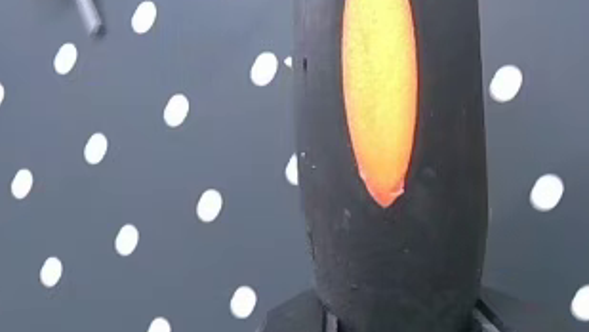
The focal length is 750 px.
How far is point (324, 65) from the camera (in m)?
0.08
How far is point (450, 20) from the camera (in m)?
0.08
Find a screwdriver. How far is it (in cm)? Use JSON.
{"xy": [385, 218], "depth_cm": 8.1}
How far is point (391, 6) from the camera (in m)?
0.08
